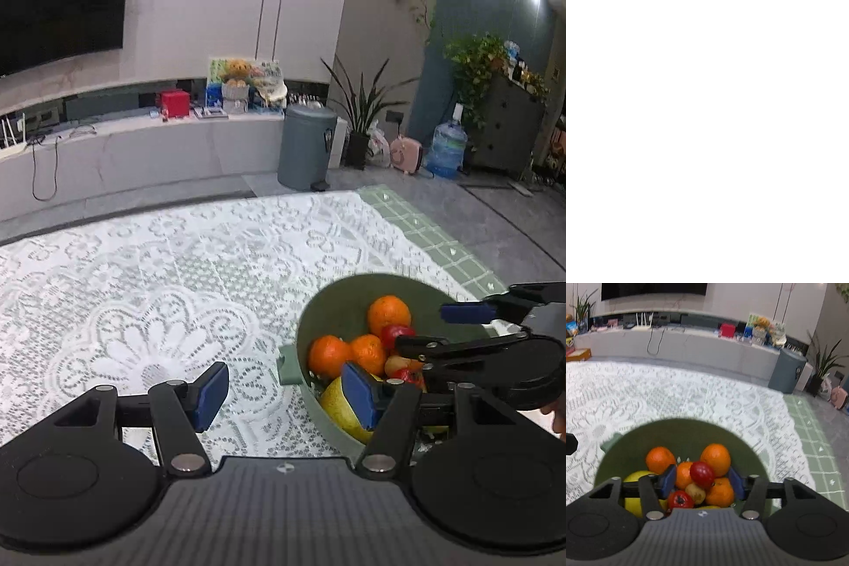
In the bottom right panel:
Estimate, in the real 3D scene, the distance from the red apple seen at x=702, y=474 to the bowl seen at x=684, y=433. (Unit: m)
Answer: 0.070 meters
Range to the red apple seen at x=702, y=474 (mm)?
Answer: 188 millimeters
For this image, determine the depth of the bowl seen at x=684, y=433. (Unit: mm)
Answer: 233 millimeters
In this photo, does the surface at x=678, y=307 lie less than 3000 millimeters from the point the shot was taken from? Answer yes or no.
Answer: yes
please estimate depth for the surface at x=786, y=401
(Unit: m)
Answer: 0.478 meters
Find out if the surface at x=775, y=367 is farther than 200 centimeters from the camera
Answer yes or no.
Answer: no
